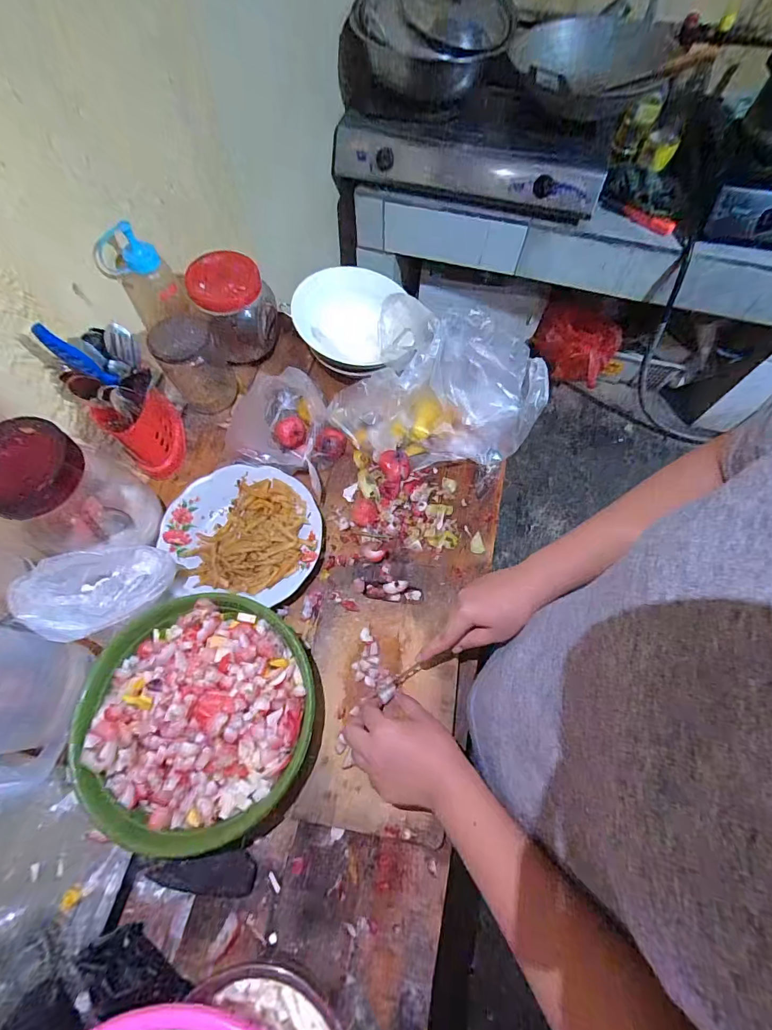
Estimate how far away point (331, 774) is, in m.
0.488
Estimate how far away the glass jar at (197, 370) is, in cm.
64.2
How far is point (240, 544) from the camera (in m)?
0.556
